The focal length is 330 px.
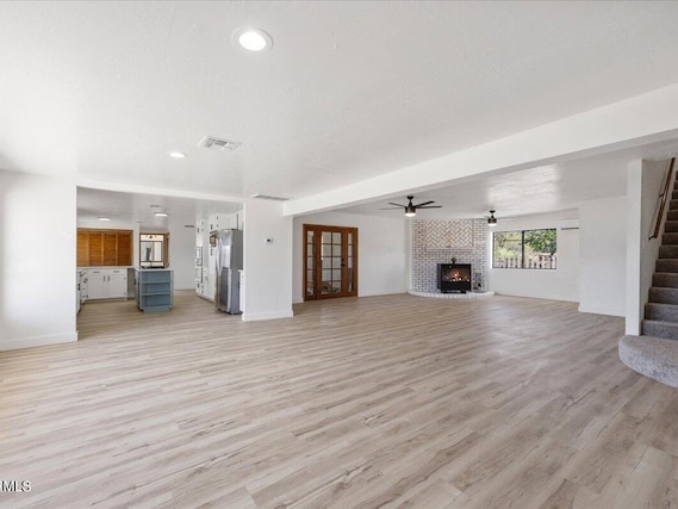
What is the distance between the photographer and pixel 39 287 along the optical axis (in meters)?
4.46

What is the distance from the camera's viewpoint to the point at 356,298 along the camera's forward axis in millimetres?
9661

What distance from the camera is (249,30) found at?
1.62 m

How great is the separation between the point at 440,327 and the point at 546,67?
15.3ft

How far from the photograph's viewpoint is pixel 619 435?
2426 millimetres

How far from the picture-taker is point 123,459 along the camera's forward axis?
6.58ft

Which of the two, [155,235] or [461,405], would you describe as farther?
[155,235]

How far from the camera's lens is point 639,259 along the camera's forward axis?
14.8ft

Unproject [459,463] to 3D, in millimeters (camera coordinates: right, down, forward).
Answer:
(737, 1287, 2068)

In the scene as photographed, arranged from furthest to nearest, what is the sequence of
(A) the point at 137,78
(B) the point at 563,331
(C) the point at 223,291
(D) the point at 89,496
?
(C) the point at 223,291 > (B) the point at 563,331 > (A) the point at 137,78 > (D) the point at 89,496

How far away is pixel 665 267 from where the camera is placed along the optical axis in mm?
5069

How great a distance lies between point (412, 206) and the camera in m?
6.93

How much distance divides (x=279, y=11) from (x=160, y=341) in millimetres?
4691

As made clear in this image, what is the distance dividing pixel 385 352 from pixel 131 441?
2975 millimetres

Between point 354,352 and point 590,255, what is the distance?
6.32 meters

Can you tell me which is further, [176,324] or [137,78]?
[176,324]

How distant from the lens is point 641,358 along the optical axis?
3.67 metres

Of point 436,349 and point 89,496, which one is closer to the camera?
point 89,496

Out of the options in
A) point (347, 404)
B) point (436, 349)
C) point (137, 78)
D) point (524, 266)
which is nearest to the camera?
point (137, 78)

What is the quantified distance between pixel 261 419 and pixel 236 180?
3.47 meters

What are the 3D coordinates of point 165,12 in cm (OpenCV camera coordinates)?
(-81, -112, 149)

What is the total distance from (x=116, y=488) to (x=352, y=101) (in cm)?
282

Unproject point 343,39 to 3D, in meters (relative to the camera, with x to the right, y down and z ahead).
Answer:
(0.02, -1.12, 1.72)
